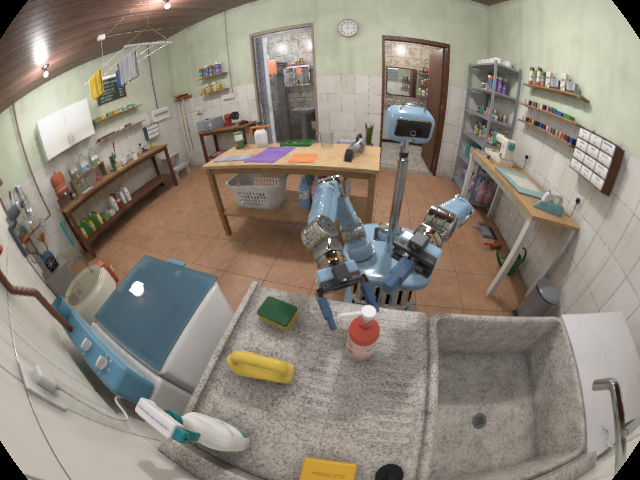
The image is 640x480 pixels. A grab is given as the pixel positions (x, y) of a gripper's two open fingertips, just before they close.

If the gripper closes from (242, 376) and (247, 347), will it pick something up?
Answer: Yes

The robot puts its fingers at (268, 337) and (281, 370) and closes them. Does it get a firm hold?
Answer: No

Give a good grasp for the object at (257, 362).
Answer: [[245, 347], [259, 380]]

